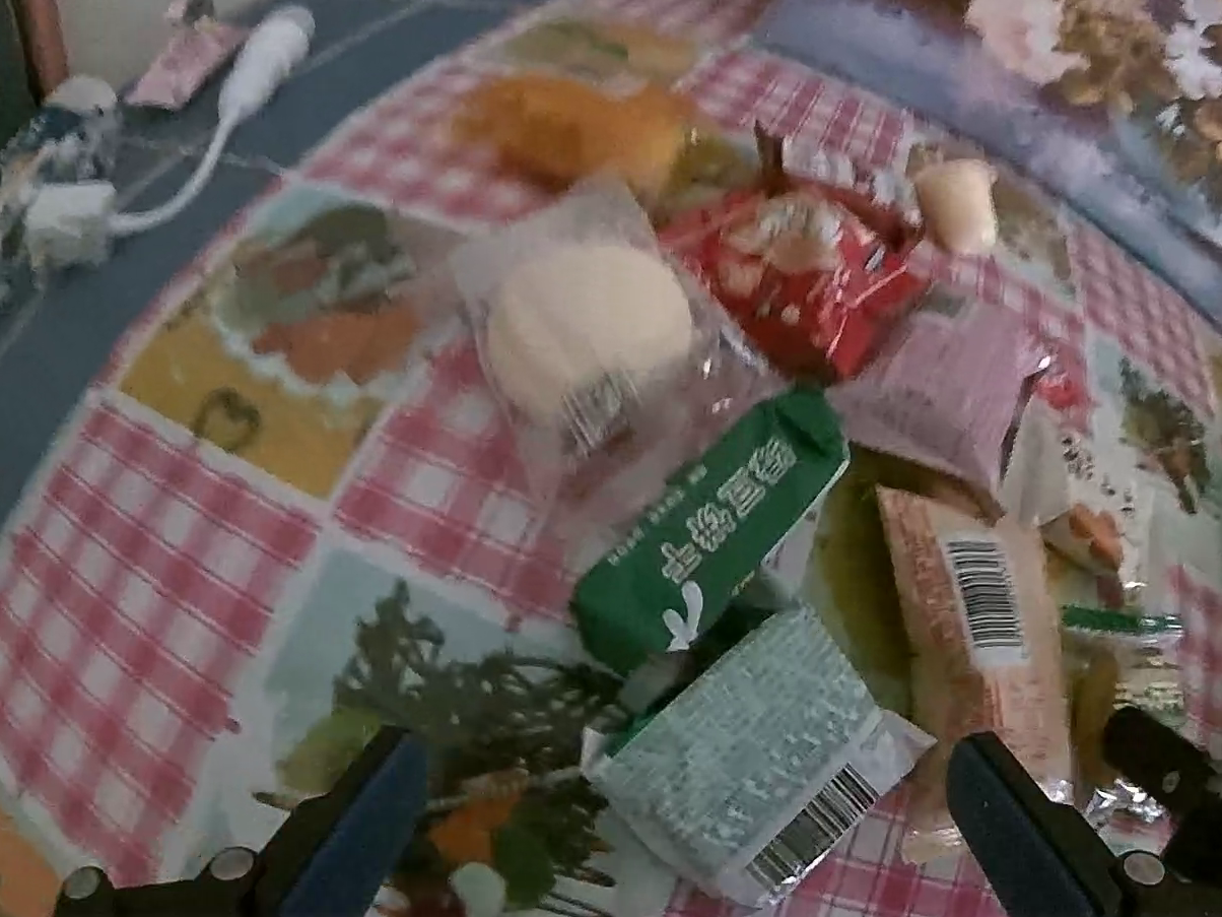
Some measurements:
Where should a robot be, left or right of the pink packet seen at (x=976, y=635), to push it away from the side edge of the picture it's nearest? Right.
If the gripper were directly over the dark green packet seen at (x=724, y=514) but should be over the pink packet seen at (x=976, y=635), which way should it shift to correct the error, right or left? Right.
